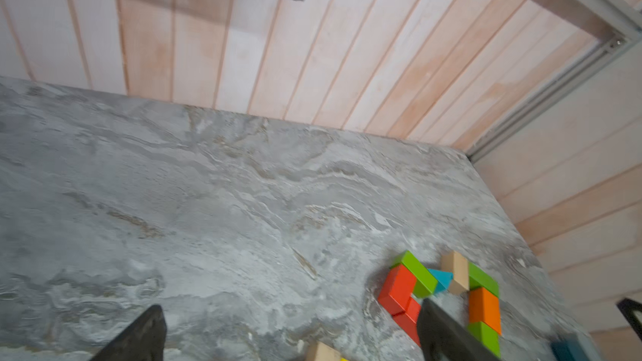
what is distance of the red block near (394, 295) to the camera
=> About 351 millimetres.
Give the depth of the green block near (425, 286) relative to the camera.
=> About 379 millimetres.
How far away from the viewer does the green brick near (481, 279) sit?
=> Depth: 429 millimetres.
